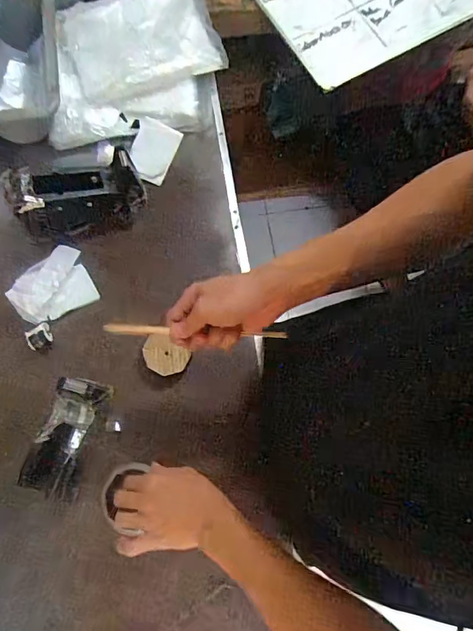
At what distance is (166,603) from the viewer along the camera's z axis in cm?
53.3

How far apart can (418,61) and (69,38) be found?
66.5 centimetres

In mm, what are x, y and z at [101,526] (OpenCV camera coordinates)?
(-188, 293, 553)

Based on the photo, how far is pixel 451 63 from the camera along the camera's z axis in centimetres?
91.0

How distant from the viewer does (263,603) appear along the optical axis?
1.246 ft

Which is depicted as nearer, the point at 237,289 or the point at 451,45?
the point at 237,289

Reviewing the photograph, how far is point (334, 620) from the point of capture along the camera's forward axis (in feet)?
1.184

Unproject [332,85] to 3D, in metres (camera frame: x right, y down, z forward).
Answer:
(0.177, -0.440, 0.866)

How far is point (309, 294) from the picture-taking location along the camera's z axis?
1.476 ft

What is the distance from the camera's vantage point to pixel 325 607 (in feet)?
1.217

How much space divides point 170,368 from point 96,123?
17.54 inches

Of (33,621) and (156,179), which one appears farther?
(156,179)

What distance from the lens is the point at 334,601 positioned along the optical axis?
1.241 ft

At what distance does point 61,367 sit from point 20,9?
1.975 ft

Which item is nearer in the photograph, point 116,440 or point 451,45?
point 116,440

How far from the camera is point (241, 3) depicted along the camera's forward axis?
2.960 ft

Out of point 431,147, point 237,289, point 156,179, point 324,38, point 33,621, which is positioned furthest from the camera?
point 431,147

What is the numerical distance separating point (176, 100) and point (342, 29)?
380mm

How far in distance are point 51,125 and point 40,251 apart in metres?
0.213

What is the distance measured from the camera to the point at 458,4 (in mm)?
905

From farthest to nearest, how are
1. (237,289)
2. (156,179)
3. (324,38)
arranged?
1. (324,38)
2. (156,179)
3. (237,289)

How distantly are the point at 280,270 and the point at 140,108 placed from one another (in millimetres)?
491

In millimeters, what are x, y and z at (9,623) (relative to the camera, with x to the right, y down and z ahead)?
(-292, 397, 494)
